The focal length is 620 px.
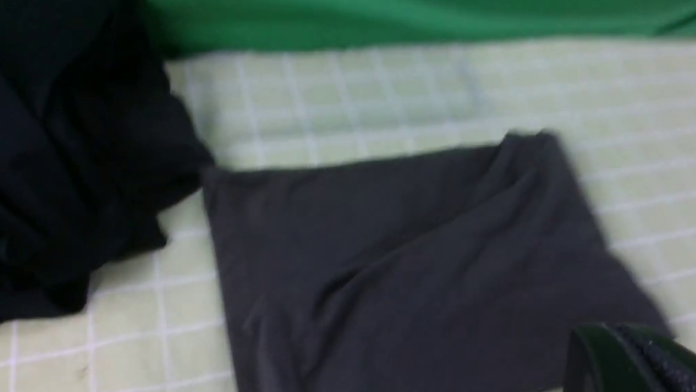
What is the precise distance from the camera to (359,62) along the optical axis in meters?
0.657

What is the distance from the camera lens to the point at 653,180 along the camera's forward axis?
0.623m

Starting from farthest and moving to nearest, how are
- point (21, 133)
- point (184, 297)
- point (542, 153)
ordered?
1. point (542, 153)
2. point (184, 297)
3. point (21, 133)

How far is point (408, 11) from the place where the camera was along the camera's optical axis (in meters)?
0.653

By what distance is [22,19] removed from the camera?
1.460ft

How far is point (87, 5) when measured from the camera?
1.583 ft

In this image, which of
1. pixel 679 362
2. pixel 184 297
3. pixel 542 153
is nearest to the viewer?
pixel 679 362

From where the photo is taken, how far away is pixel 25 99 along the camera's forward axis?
0.401m

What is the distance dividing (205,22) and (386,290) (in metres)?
0.325

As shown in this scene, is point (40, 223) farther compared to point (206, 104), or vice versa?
point (206, 104)

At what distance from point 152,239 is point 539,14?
19.43 inches

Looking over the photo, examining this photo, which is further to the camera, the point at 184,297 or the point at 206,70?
the point at 206,70

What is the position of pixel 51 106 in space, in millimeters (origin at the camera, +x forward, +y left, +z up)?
(412, 190, 58)

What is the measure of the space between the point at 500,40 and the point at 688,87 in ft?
0.767

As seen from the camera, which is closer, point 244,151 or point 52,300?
point 52,300

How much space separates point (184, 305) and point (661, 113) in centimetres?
55.3

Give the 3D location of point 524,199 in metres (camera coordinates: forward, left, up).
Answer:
(0.531, -0.153, -0.003)

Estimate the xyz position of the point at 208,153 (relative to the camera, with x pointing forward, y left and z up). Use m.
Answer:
(0.519, 0.115, 0.035)

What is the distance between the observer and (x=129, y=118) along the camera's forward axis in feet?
1.636

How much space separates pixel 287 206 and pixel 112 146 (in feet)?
0.460

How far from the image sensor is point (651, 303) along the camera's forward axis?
1.717 feet

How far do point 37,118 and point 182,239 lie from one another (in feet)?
0.475

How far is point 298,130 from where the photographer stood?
0.586 meters
